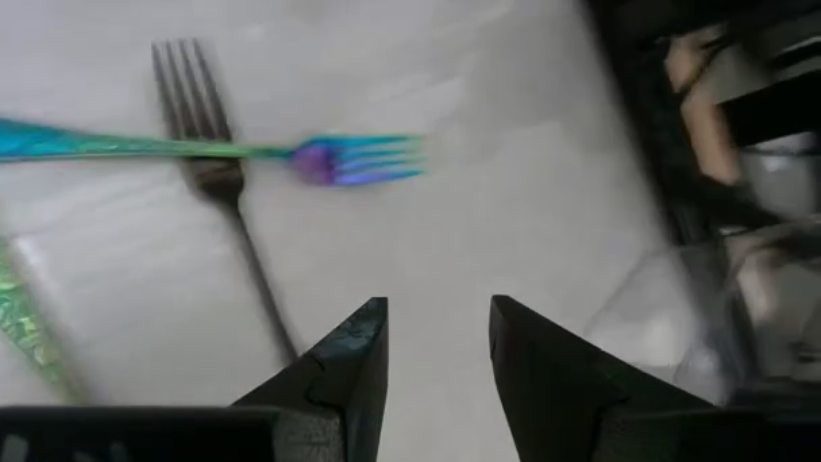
Sliding the teal fork near <161, 146> straight sideways out of the frame, which way is the longer trip, left or right?
Answer:
Right.
Trimming one side off the image so that the teal fork near <161, 146> is cut out, which side goes, the left or right?
Answer:
Left.
